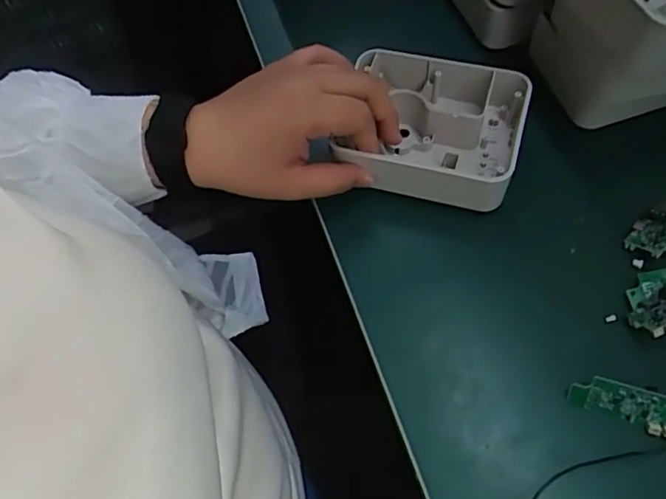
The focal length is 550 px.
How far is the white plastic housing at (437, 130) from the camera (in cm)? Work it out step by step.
Endpoints: (329, 140), (511, 179)
Real size ≈ 13.5 cm
Size in the image = sqrt((511 - 329)^2 + (179 - 140)^2) = 186 px
Depth = focal length * real size / size in the image = 550 * 13.5 / 186 = 39.9 cm
